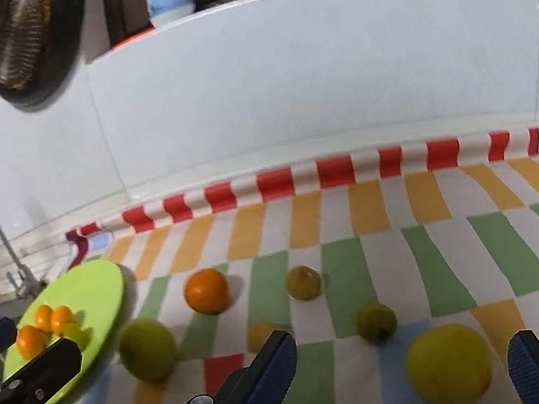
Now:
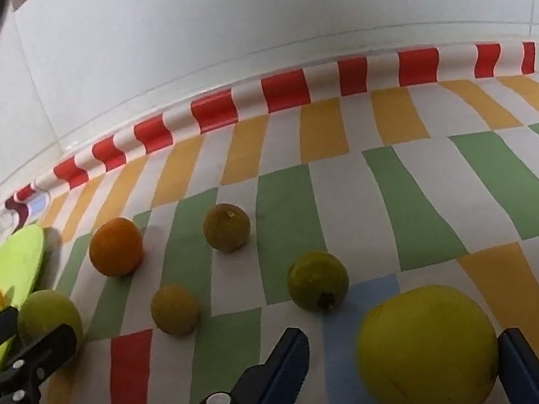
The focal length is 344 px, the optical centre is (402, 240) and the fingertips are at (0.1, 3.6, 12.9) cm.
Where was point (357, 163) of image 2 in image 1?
[397, 238]
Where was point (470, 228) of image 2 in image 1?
[480, 288]
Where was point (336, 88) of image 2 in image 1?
[376, 171]
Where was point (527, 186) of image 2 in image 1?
[523, 257]
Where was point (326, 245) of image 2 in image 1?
[377, 298]
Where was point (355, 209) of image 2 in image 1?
[398, 273]
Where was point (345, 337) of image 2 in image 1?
[395, 359]
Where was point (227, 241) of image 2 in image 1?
[305, 292]
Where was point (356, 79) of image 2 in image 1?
[393, 164]
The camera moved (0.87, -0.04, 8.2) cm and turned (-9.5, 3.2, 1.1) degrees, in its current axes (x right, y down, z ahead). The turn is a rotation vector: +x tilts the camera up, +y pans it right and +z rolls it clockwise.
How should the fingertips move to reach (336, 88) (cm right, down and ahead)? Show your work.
Match in image 1: (376, 171)
Lens distortion: too large to triangulate
Depth by eye ≈ 31.1 cm
Right of the camera ≈ -6.5 cm
Down from the camera ≈ -14.9 cm
From the fingertips = (right, down, depth) − fingertips = (-6.5, -14.9, 31.1) − (0.1, 3.6, 12.9) = (-6.6, -18.5, 18.2) cm
Between the fingers? no
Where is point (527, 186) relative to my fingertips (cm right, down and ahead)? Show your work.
Match in image 1: (523, 257)
Lens distortion: small
Corrected for the turn = (523, 257) rotated by (9.5, -3.2, -1.1) degrees = (502, 198)
Shift in x = 502 − 527 = -25 px
Pixels from centre = 502 − 402 = 100 px
Depth = (focal length × move right − pixels from centre × move ahead) ÷ shift = (344 × 0.87 − 100 × 8.2) ÷ (-25) = (299.28 − 820) ÷ (-25) = -520.72 ÷ (-25) = 20.8 cm
Right of the camera ≈ 8.0 cm
Down from the camera ≈ -3.4 cm
From the fingertips = (right, down, depth) − fingertips = (8.0, -3.4, 20.8) − (0.1, 3.6, 12.9) = (7.9, -7.0, 7.9) cm
Between the fingers? no
